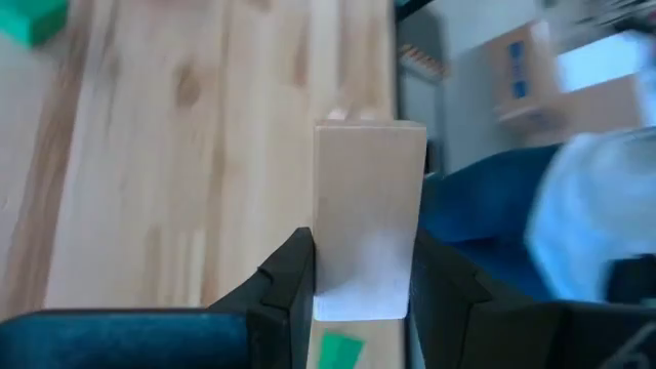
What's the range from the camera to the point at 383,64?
43.3 cm

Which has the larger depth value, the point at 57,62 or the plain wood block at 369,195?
the point at 57,62

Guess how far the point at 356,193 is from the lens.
9.4 cm

